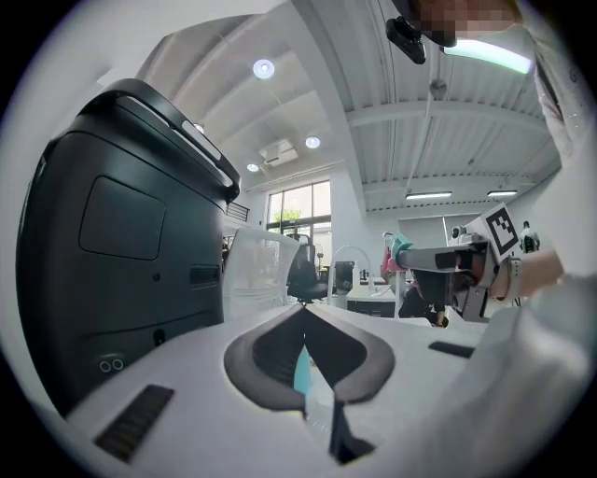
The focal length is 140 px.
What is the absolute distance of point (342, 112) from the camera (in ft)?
3.967

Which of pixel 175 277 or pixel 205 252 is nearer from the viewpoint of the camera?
pixel 175 277

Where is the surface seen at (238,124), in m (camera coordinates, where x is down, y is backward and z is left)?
(-3.804, -3.747, 2.070)

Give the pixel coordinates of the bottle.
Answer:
(300, 371)

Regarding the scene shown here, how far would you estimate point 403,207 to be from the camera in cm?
400.7

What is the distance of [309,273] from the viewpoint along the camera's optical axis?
71.49 inches

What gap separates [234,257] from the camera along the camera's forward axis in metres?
0.578

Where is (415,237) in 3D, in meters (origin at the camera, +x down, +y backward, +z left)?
(-0.015, -3.794, -3.701)

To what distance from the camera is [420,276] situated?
0.604ft

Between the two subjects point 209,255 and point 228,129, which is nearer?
point 209,255

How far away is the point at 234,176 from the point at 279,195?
6173mm

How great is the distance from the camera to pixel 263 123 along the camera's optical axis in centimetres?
377.6

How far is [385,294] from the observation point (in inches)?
43.32

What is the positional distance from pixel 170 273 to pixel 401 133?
9.065ft

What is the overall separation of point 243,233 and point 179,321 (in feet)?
1.319

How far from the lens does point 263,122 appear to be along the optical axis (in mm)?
3736

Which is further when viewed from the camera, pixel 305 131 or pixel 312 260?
pixel 305 131

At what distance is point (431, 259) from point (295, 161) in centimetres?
593.4
